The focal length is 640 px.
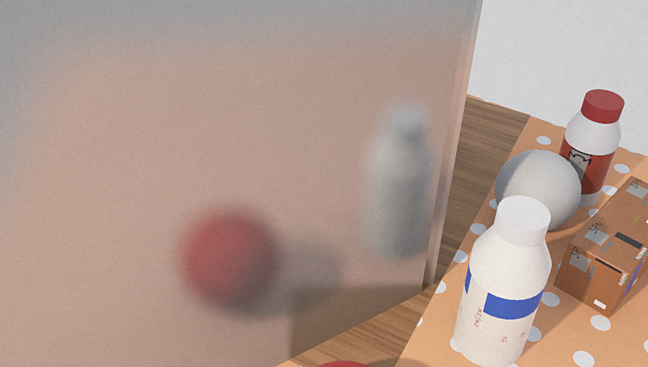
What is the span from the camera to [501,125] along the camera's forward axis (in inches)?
25.52

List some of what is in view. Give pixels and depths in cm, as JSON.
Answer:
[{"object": "ball", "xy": [542, 183], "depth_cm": 49.1}, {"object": "box", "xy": [608, 251], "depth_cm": 45.2}, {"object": "bottle", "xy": [504, 284], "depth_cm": 38.2}]

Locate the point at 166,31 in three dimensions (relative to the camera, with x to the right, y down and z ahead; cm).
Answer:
(-6.2, -6.0, 25.3)

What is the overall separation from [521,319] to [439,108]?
145mm

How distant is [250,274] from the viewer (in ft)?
1.20

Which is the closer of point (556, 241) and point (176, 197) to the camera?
point (176, 197)

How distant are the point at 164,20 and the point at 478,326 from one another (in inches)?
10.96

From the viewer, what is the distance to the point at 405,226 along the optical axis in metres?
0.42

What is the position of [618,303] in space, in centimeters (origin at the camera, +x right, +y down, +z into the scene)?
(21.5, 8.8, 47.0)

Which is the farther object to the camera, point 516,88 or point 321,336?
point 516,88

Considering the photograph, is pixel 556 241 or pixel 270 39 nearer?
pixel 270 39

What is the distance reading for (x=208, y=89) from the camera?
0.28 meters

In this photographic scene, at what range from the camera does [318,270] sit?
398 mm

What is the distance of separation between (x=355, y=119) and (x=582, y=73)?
1972 millimetres

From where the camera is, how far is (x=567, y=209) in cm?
49.7

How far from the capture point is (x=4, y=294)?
0.933 feet

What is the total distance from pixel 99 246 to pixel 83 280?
20 mm

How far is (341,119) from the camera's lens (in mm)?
333
